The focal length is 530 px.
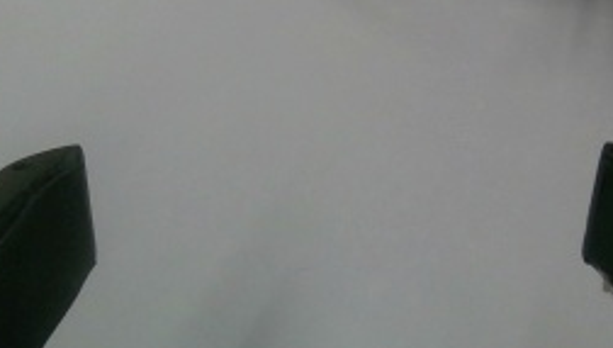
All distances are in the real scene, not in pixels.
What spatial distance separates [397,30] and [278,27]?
79mm

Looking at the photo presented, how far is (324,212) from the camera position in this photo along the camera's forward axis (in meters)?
0.23

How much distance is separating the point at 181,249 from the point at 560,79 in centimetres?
25.9

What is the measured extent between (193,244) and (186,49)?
0.427ft

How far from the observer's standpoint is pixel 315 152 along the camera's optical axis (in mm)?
251

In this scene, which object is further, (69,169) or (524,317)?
(524,317)

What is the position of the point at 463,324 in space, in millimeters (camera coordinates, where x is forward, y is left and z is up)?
(203, -58, -56)

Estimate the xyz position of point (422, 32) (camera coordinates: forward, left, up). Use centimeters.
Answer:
(34.3, -7.5, 9.3)

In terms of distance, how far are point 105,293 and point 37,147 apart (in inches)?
3.16

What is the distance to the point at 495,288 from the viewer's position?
0.22 metres

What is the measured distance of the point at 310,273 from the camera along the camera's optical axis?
0.675ft

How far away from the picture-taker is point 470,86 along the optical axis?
1.018 ft

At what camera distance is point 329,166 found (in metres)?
0.25

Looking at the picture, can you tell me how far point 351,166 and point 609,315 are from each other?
0.12 meters

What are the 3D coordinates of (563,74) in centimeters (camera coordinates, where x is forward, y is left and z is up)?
(33.7, -16.3, 6.4)

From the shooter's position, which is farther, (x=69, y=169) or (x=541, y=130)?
(x=541, y=130)

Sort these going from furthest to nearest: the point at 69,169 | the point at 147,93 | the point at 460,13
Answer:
the point at 460,13 → the point at 147,93 → the point at 69,169

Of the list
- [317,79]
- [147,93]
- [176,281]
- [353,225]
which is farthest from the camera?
[317,79]

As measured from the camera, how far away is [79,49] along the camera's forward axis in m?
0.27

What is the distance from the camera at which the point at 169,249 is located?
20.2 centimetres

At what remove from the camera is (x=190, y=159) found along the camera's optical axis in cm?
23.5

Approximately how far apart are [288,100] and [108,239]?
0.384 feet

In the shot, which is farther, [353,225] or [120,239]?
[353,225]
